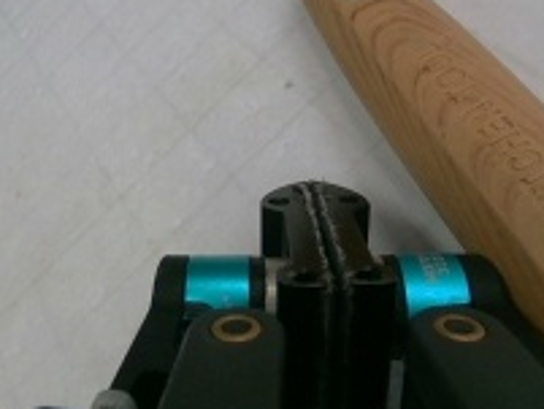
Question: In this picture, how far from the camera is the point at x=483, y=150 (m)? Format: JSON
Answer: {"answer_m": 0.084}

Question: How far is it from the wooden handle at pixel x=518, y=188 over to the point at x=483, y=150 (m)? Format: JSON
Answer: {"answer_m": 0.008}

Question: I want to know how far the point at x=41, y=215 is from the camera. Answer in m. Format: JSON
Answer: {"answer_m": 0.151}

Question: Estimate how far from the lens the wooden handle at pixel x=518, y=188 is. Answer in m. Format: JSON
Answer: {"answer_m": 0.079}

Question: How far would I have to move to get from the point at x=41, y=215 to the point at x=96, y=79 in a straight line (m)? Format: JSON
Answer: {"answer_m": 0.042}

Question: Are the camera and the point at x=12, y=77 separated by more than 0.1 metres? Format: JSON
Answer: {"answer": true}

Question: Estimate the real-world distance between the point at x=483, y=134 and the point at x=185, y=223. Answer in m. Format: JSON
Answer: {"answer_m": 0.067}

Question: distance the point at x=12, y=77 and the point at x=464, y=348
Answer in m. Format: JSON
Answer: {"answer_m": 0.170}

